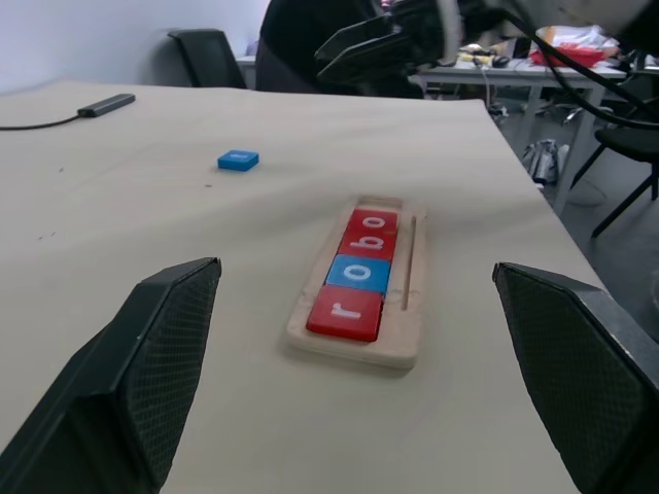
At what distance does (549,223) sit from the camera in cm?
32.2

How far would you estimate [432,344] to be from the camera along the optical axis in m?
0.210

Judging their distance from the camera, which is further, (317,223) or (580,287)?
(317,223)

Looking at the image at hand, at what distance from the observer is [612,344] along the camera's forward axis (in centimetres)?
6.4

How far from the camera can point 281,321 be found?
22.2 centimetres

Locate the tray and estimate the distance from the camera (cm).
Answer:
(411, 298), 21.9 cm

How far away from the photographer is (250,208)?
0.335 m

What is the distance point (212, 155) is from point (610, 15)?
0.368 metres

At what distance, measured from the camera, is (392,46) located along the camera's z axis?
0.290m

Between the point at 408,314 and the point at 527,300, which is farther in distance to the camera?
the point at 408,314

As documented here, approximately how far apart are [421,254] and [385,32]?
0.557 feet

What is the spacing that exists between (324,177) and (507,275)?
31.0cm

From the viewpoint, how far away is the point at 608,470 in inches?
2.50

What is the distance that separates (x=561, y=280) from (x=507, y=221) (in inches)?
10.43

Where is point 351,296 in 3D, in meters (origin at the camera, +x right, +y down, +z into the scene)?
(0.011, 0.025, 0.215)

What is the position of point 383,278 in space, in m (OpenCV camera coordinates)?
(0.030, 0.017, 0.230)

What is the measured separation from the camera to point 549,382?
8.0 centimetres
